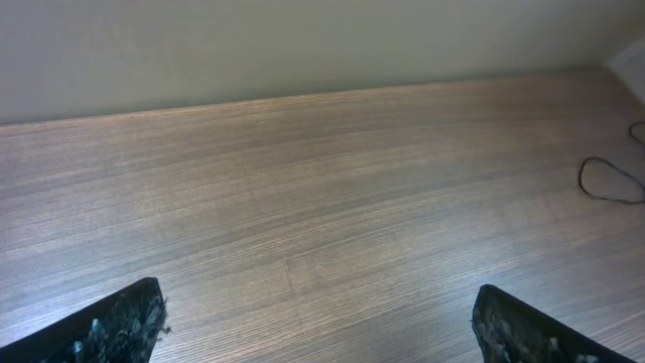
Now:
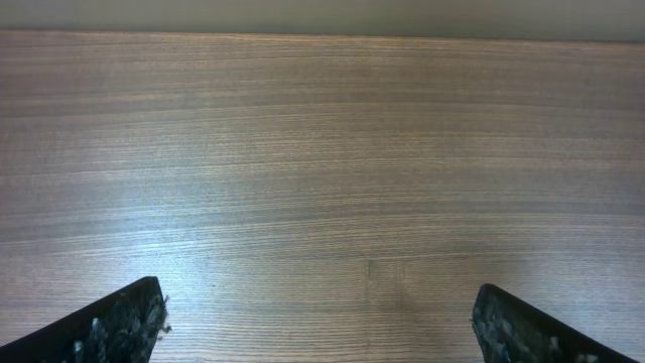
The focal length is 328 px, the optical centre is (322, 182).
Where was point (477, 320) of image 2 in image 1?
on the gripper
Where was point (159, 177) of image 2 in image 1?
[93, 239]
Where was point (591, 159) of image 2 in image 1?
[416, 158]
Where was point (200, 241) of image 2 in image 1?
hidden
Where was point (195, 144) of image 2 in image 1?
[121, 205]
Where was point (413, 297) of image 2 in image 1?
[325, 277]
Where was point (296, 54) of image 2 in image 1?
[196, 121]
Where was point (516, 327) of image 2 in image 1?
on the gripper
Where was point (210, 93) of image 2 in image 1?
[126, 161]
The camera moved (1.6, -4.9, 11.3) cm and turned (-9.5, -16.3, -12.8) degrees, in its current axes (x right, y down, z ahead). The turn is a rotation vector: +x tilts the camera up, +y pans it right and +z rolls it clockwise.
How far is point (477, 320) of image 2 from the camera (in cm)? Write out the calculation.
Match in image 1: it moves with the camera, so can't triangulate
Depth by eye: about 9.5 cm
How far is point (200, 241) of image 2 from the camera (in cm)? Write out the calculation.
Match in image 1: hidden, so can't triangulate
Depth by eye: about 34.1 cm
